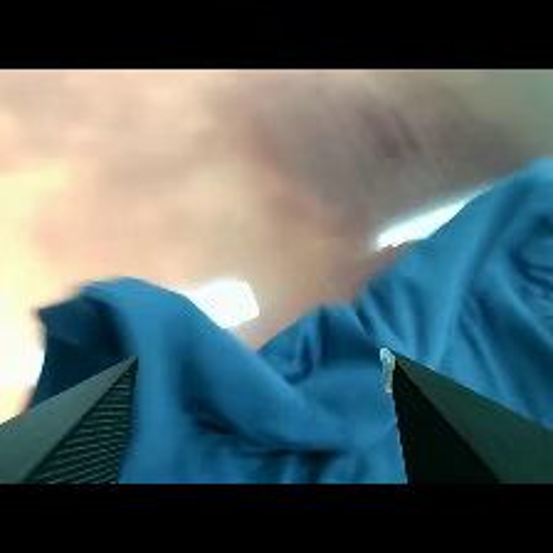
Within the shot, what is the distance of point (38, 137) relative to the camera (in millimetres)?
453

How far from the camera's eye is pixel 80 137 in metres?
0.47

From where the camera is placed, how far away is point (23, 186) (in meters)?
0.44

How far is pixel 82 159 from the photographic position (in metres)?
0.46

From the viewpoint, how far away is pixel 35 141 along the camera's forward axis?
17.76 inches

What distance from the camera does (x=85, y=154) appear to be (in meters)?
0.47
